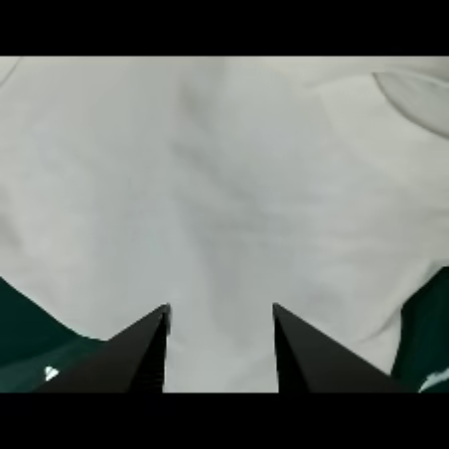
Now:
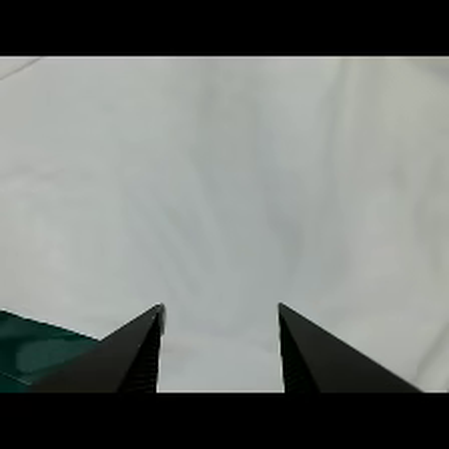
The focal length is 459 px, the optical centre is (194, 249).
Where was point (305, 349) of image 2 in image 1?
on the gripper
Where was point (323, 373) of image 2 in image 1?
on the gripper
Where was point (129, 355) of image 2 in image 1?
on the gripper
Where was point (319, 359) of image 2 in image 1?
on the gripper
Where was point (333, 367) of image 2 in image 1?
on the gripper
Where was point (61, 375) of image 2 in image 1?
on the gripper
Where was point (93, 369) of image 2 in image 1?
on the gripper
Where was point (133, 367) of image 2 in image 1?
on the gripper
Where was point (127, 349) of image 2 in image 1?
on the gripper
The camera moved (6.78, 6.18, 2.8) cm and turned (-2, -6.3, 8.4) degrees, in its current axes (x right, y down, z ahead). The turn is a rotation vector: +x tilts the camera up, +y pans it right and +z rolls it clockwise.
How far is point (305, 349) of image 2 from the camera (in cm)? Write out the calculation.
In image 1: it moves with the camera, so can't triangulate
Depth ≈ 14.5 cm
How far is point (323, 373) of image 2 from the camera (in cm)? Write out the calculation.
In image 1: it moves with the camera, so can't triangulate
Depth ≈ 13.0 cm
